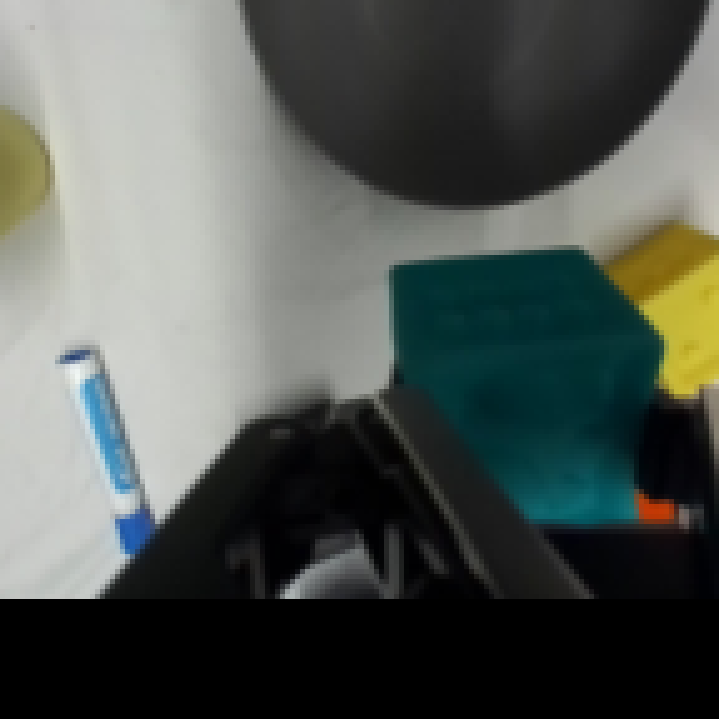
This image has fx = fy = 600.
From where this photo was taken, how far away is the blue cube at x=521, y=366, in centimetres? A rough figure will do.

about 13 centimetres

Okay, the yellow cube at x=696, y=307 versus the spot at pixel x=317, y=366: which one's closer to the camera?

the yellow cube at x=696, y=307

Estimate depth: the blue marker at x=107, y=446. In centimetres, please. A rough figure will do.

about 34 centimetres

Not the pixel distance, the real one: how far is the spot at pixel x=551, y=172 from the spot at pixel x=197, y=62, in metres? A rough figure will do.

about 0.17 metres

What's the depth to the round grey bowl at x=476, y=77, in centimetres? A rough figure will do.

about 27 centimetres

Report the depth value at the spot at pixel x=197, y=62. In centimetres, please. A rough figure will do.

about 27 centimetres

